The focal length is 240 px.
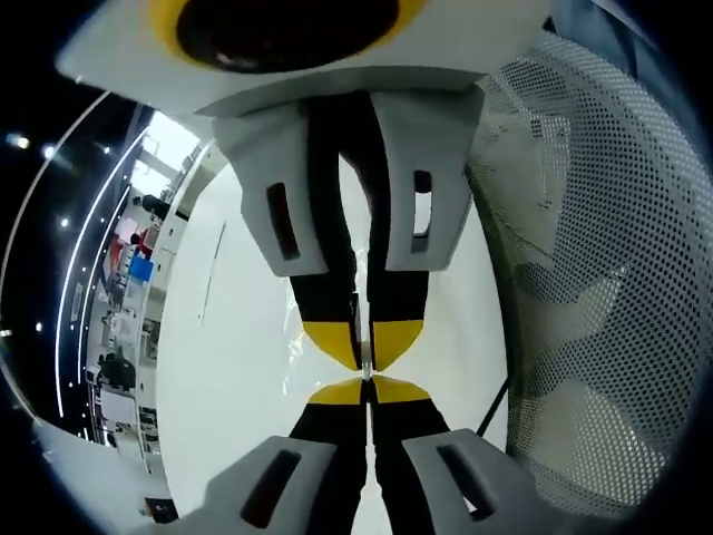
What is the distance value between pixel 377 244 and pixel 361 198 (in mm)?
238

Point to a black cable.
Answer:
(497, 402)

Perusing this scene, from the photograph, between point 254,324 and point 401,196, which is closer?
point 401,196

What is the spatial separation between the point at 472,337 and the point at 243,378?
33.4cm

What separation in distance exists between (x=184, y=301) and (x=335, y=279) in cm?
77.1

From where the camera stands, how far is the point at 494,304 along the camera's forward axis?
0.18 m

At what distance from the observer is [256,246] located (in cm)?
41.5

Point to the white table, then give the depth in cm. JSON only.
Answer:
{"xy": [245, 368], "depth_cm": 31.8}

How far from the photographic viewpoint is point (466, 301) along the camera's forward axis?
19.2cm

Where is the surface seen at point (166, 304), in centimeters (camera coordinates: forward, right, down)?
(77.0, -87.0, 15.9)

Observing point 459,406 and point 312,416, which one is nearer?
point 312,416

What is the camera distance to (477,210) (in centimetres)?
21.5

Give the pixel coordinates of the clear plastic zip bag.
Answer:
(367, 359)

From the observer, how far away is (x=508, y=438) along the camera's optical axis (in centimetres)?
12.7

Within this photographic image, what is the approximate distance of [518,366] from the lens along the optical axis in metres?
0.15

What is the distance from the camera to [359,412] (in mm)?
77

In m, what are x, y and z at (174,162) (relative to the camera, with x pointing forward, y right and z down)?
(3.388, -3.964, -2.248)

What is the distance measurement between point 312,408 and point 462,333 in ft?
0.49

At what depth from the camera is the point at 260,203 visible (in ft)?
0.22
